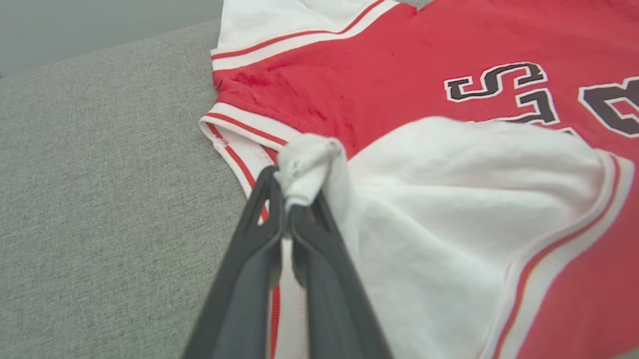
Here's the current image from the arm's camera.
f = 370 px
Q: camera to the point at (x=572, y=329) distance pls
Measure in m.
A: About 0.159 m.
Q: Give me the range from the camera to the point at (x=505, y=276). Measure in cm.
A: Roughly 16.0 cm.
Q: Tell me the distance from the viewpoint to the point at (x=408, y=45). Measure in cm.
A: It's roughly 25.6 cm from the lens.
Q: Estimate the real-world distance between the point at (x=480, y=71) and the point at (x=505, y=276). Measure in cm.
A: Somewhere around 13.4 cm.
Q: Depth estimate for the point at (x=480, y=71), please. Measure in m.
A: Estimated at 0.238 m.
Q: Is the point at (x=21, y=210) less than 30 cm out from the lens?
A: yes
